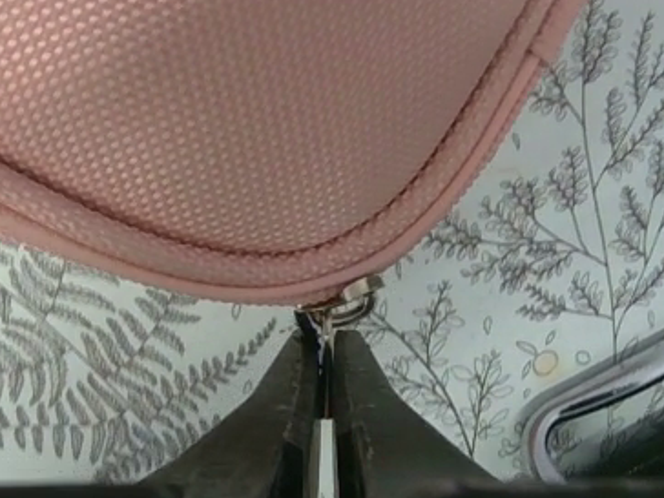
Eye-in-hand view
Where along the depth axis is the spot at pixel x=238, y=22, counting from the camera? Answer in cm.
10.0 centimeters.
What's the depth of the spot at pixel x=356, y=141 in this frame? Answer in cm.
11.3 centimeters.
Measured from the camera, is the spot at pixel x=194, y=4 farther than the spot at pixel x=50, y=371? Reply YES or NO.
NO.
